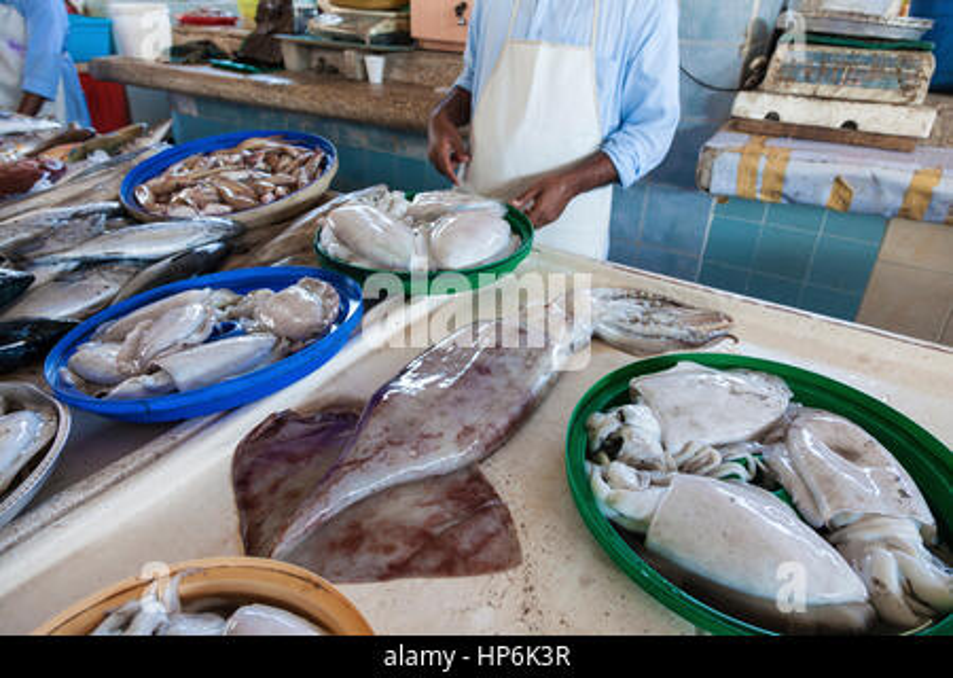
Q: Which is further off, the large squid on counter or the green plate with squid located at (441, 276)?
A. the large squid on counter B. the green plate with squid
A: B
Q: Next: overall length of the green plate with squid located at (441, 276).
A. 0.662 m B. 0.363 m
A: B
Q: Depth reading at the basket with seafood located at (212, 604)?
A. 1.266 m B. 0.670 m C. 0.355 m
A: B
